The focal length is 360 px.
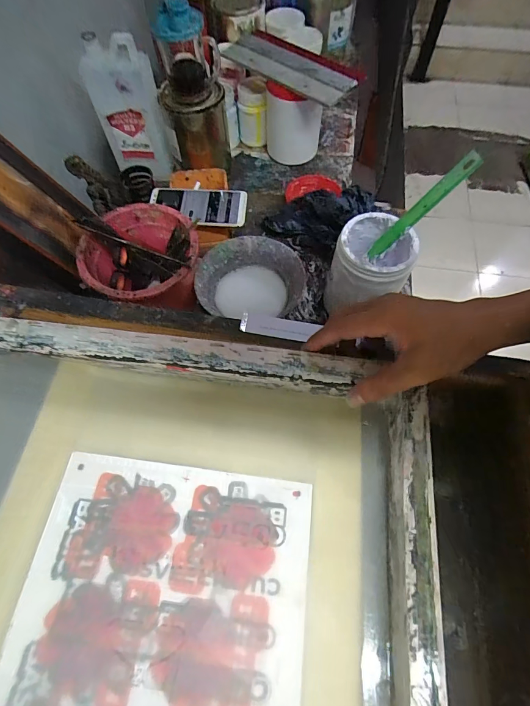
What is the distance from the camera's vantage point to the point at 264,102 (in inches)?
25.85

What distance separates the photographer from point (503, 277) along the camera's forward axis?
161.5 centimetres

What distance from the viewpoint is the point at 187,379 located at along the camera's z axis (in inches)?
13.92

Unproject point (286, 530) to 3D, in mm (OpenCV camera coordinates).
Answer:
(18, 147, 299)

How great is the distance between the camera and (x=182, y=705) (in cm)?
24.9

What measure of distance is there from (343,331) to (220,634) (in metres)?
0.25

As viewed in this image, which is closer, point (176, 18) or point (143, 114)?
point (176, 18)

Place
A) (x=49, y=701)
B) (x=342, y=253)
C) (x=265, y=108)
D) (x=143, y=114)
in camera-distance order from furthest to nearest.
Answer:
(x=265, y=108)
(x=143, y=114)
(x=342, y=253)
(x=49, y=701)

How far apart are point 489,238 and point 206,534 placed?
187.2 cm

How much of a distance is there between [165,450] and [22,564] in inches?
5.30

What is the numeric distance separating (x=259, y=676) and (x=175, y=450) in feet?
0.57

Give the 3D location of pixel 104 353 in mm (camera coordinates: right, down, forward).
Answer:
(-144, 0, 326)

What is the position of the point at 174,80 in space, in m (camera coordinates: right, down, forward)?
(-0.140, -0.424, 0.561)

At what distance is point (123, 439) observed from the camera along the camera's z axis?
324 mm

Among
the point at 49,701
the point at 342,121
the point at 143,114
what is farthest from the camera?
the point at 342,121

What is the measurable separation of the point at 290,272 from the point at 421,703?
476 mm

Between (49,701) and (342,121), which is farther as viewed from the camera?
(342,121)

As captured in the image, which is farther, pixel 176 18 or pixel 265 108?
pixel 265 108

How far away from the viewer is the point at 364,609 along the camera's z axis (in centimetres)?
27.3

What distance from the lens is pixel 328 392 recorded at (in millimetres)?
346

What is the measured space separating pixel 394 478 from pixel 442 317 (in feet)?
0.45

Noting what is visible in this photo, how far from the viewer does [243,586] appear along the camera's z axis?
28.0 cm

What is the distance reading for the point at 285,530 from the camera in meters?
0.30
